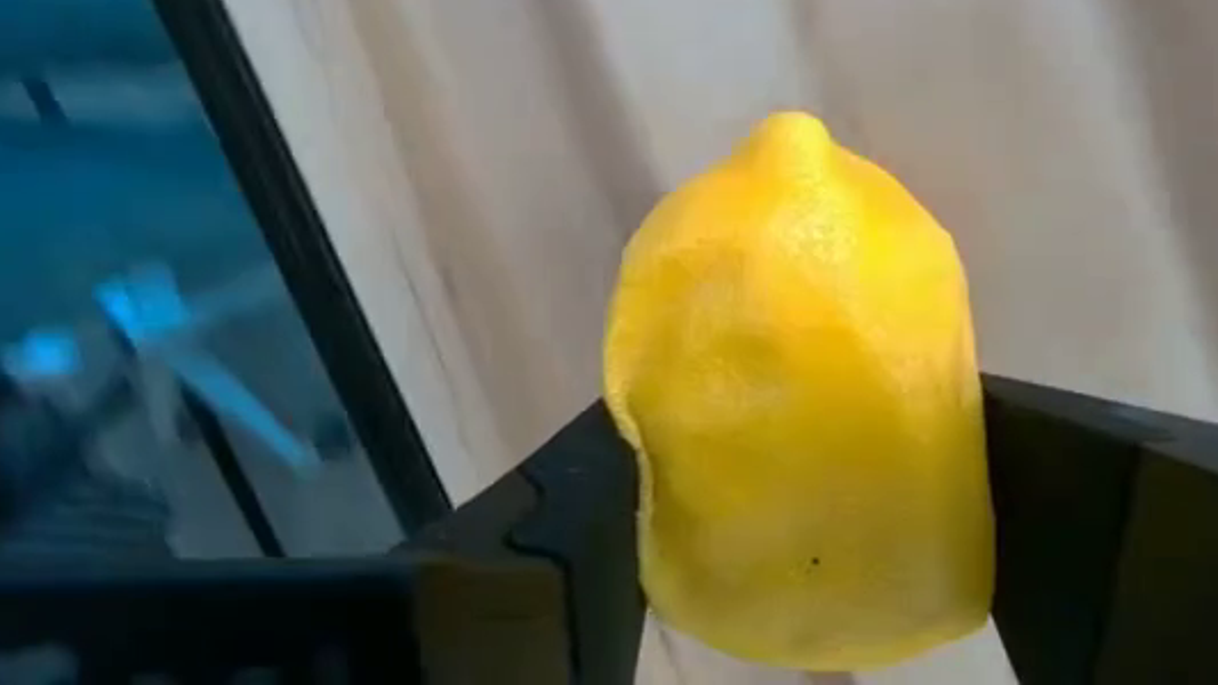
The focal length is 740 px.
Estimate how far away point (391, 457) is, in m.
0.200
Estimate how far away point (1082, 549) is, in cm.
6.7
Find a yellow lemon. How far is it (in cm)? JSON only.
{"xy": [794, 389], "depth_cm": 8.0}
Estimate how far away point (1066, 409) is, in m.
0.079
